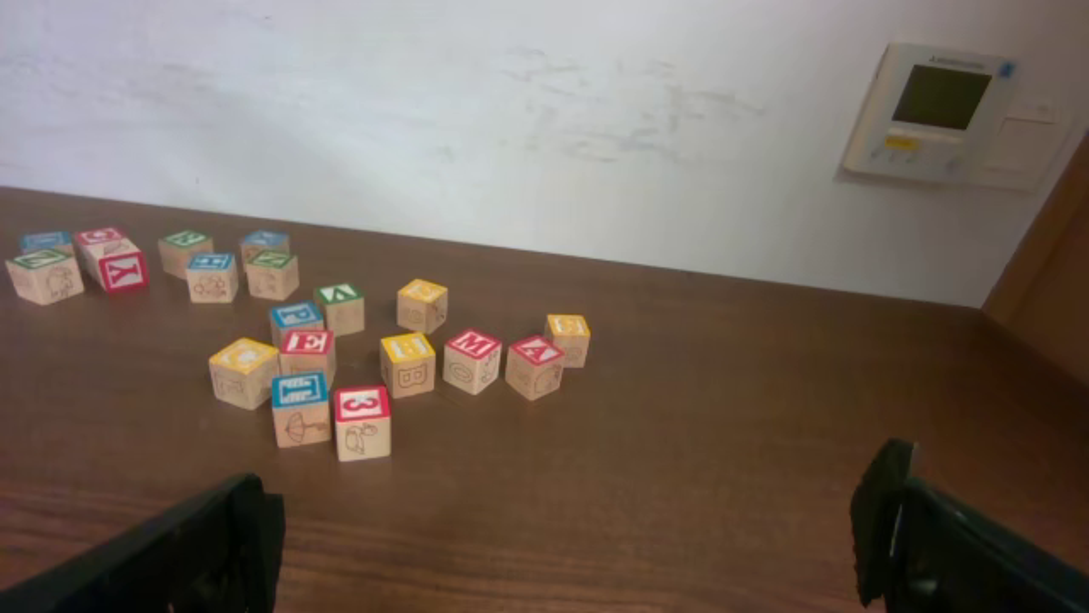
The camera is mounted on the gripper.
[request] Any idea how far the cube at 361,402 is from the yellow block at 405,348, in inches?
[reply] 2.5 inches
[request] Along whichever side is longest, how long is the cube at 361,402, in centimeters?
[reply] 4.2 centimeters
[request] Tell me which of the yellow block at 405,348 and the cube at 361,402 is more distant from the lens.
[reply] the yellow block
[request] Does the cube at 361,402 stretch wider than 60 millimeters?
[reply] no
